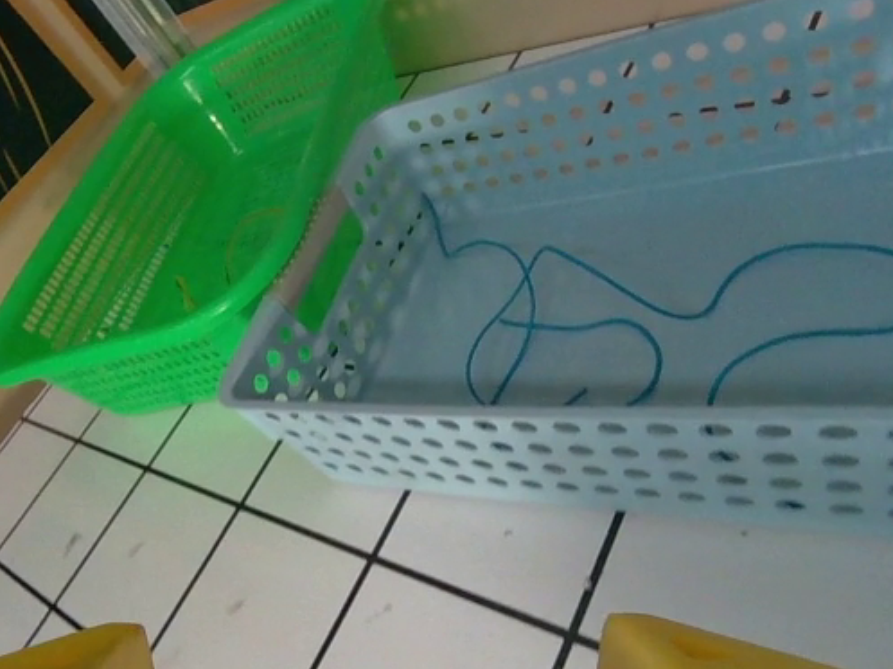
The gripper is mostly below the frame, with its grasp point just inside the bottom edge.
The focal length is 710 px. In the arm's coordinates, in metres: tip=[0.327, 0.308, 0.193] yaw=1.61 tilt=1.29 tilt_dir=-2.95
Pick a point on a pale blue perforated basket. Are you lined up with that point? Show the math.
Pale blue perforated basket: at (744, 144)
Spot straight below the gripper: below the picture
Error right in the picture ≈ 0.130 m
Error up in the picture ≈ 0.279 m
Picture right, in the arm's axes = (cos(yaw), sin(yaw)) = (cos(1.61), sin(1.61)) = (-0.039, 0.999)
Picture up, in the arm's axes = (-sin(yaw), cos(yaw)) = (-0.999, -0.039)
Move = error right * picture right + error up * picture up = 0.130 * (-0.039, 0.999) + 0.279 * (-0.999, -0.039) = (-0.284, 0.119) m
Goal = tip + move = (0.327, 0.308) + (-0.284, 0.119) = (0.043, 0.427) m
Length of the move = sqrt((-0.284)^2 + 0.119^2) = 0.308 m
Lined up (within 0.02 m)? 0.308 >= 0.02, so no
